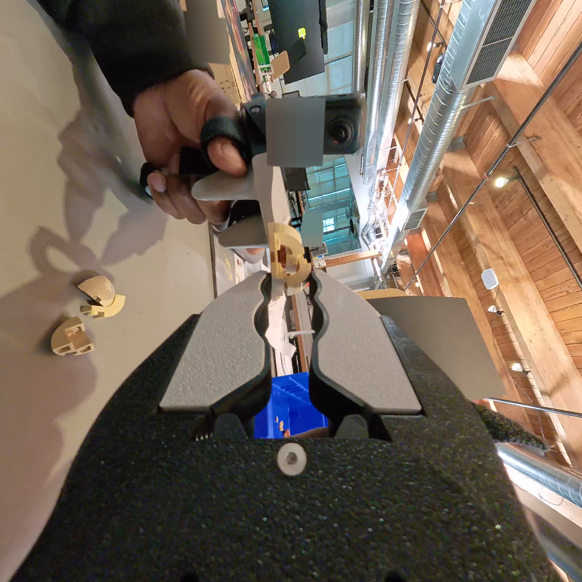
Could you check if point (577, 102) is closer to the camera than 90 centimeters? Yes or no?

No.

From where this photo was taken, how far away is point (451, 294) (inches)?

Approximately 171.0 inches.

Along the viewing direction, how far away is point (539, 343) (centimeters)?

Approximately 282.5 centimeters.

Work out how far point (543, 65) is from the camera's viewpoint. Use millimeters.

Approximately 2364 millimeters.

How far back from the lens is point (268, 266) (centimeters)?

Approximately 64.6 centimeters.

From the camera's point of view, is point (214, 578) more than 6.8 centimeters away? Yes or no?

No.

